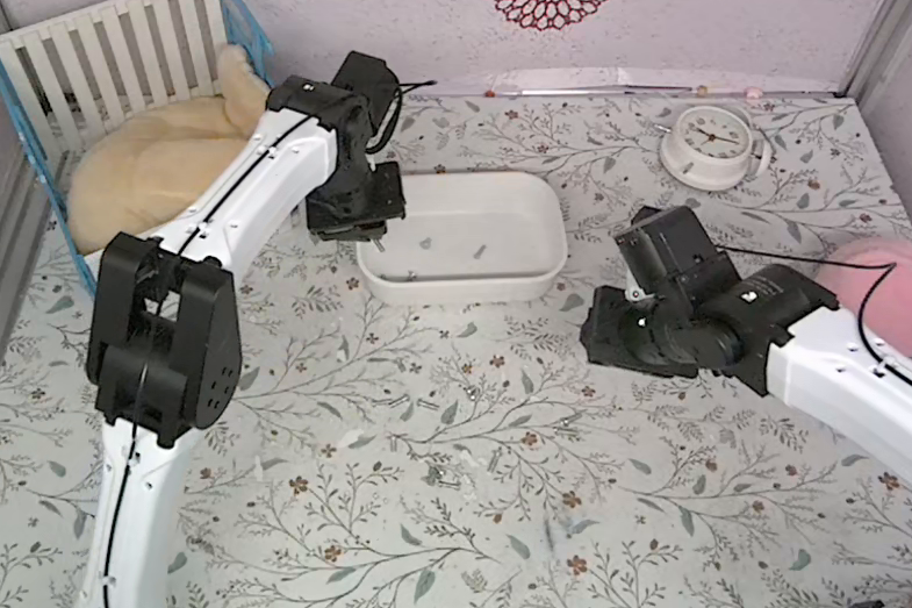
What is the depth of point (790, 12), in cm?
117.7
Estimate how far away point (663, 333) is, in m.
0.686
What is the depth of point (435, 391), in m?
0.951
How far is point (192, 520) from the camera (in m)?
0.864
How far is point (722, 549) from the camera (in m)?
0.846
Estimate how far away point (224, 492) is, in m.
0.884
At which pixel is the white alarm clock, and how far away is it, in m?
(709, 145), 1.129 m
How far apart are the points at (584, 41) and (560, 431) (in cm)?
57.0
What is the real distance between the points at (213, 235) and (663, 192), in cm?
71.5
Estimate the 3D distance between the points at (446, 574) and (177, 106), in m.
0.697
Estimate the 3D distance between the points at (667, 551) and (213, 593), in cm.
44.1
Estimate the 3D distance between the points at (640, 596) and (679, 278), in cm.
36.8
